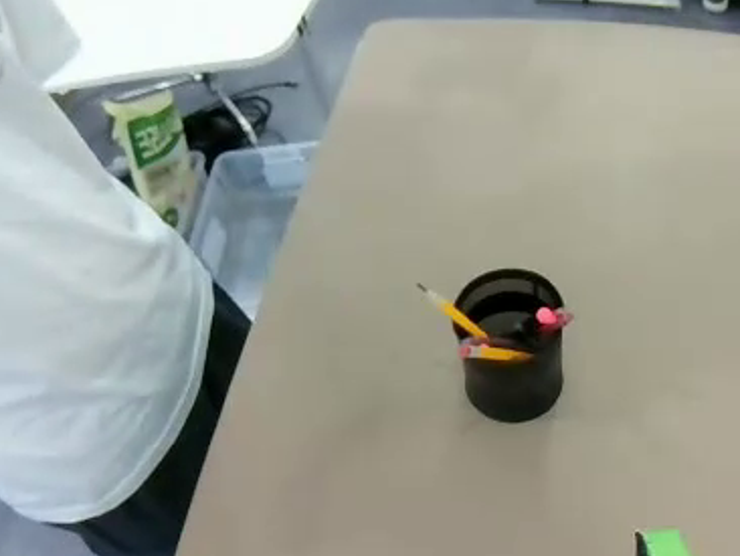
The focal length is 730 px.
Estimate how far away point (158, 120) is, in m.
1.80
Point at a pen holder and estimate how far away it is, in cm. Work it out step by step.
Pixel: (508, 389)
Edge pixels: (509, 269), (509, 421)
Size in pixels = 421 - 269 = 152 px
Real size: about 12.1 cm
Depth = focal length * real size / size in pixels = 730 * 12.1 / 152 = 58.1 cm
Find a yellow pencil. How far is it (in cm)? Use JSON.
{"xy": [449, 308], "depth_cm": 53.4}
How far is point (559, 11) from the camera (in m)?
2.45
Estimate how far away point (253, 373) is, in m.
0.65
